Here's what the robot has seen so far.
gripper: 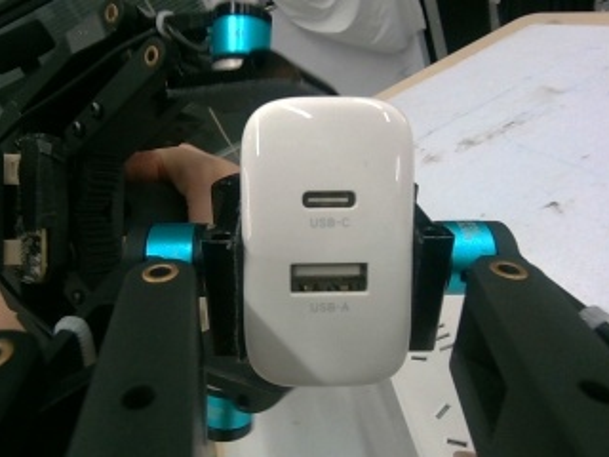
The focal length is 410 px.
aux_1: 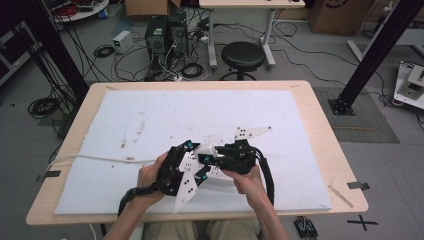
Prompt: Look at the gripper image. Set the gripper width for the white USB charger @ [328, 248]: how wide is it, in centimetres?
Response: About 3.5 centimetres

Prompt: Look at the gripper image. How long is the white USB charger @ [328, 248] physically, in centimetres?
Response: About 6.1 centimetres

